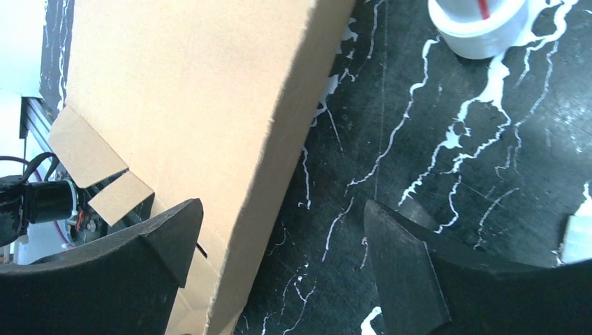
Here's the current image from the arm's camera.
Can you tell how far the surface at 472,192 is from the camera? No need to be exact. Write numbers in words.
Sixteen centimetres.
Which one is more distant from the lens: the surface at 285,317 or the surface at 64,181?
The surface at 64,181.
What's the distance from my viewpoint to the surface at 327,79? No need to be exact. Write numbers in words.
Twenty-one centimetres.
